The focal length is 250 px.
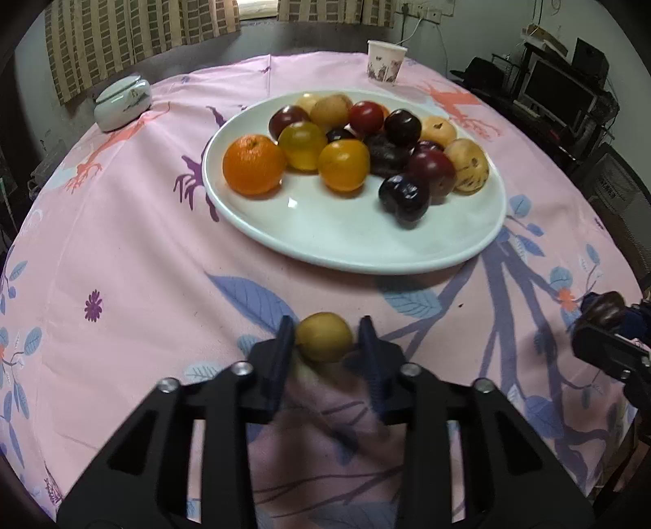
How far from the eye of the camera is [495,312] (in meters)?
0.140

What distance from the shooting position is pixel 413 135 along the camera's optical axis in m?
0.181

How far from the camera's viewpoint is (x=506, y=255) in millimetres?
167

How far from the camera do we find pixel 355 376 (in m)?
0.118

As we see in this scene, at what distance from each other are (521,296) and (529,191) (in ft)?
0.500

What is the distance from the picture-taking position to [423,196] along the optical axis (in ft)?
0.507

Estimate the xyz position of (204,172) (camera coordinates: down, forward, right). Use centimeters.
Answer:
(-6.0, 15.4, -8.5)

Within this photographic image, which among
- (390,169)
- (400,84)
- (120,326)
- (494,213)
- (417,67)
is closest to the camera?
(120,326)

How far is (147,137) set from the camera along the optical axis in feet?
0.832

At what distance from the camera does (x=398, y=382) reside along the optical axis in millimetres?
75

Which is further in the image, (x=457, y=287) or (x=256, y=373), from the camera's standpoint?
(x=457, y=287)

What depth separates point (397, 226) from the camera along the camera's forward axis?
170 millimetres

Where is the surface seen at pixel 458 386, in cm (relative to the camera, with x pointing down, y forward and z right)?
(4.6, 7.1, 4.7)

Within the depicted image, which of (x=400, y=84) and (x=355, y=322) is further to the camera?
(x=400, y=84)

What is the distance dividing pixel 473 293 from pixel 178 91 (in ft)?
1.993

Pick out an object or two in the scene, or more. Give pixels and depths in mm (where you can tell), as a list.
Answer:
- small yellow fruit [324,336]: 107 mm
- white plate [366,244]: 159 mm
- monitor [558,94]
- paper cup [385,61]: 324 mm
- white lidded jar [122,104]

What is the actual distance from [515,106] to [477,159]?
105.2 centimetres

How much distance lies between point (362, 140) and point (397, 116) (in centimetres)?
3.8
